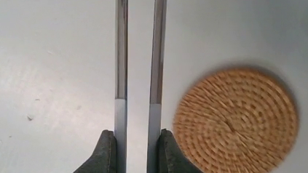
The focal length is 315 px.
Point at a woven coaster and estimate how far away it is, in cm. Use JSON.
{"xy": [235, 125], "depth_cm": 25.1}
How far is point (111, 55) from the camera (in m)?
0.25
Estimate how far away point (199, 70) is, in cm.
24.7
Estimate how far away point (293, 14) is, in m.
0.23
